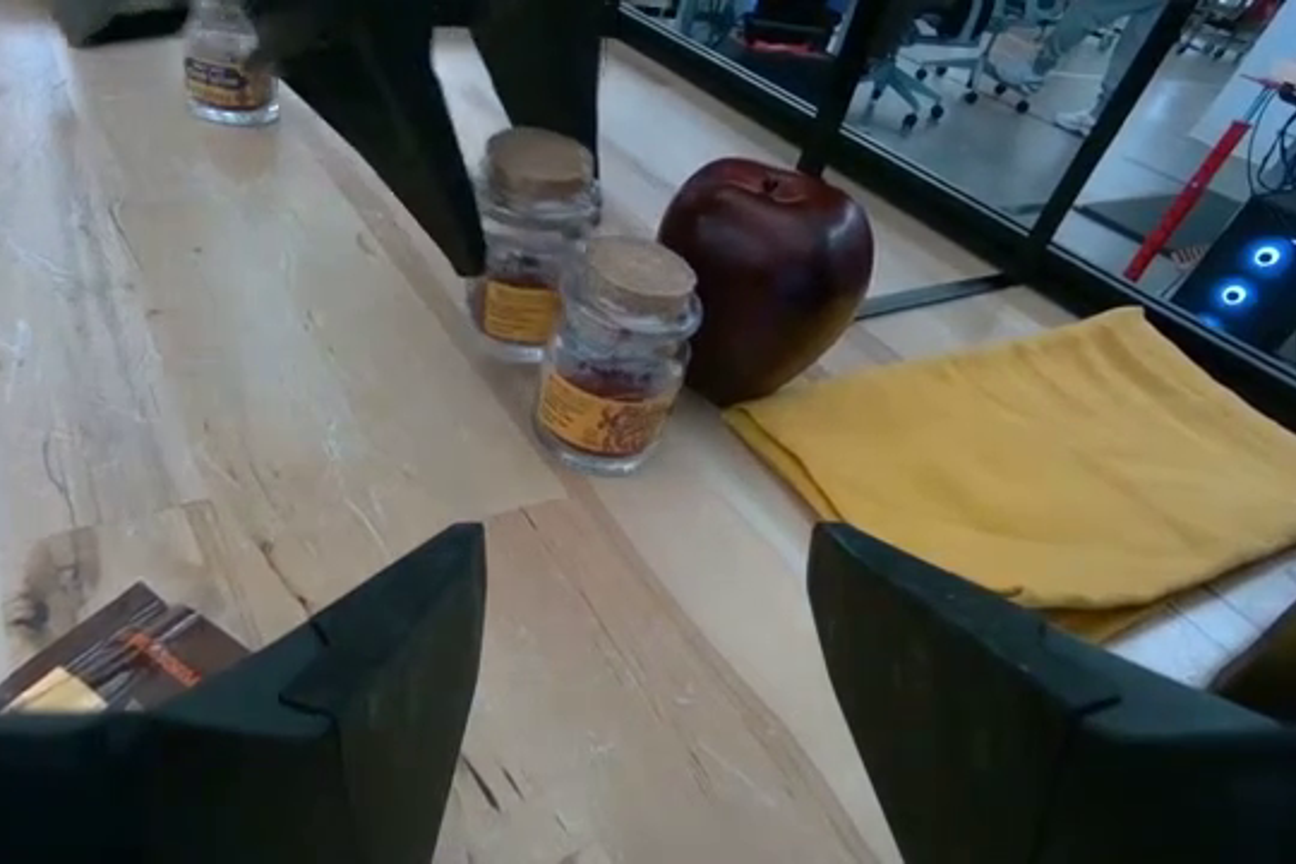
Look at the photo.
Q1. If you traced a finger across the picture starting from its left side, would it hit the dark red apple after the cork stopper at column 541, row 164?
1. no
2. yes
A1. 2

Q2. Trimming the image from the bottom edge upward, which of the jar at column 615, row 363 or the cork stopper stays visible longer?
1. the cork stopper
2. the jar
A2. 1

Q3. Of the cork stopper or the dark red apple, which one would someone be wrong to call the one on the left in this photo?
1. the dark red apple
2. the cork stopper
A3. 1

Q4. If the robot must leave behind whichever item appears nearer the top of the photo, which of the cork stopper or the jar does it take?
1. the cork stopper
2. the jar
A4. 2

